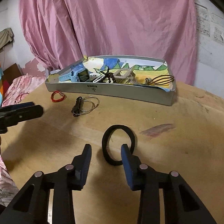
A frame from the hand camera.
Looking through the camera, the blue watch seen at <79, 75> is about 10.2in away.
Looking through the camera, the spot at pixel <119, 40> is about 27.2in away.
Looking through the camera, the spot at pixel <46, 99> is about 10.2in away.
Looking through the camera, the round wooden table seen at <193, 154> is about 4.3in away.
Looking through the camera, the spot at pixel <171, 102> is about 7.8in away.
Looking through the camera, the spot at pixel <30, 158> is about 5.0in away.
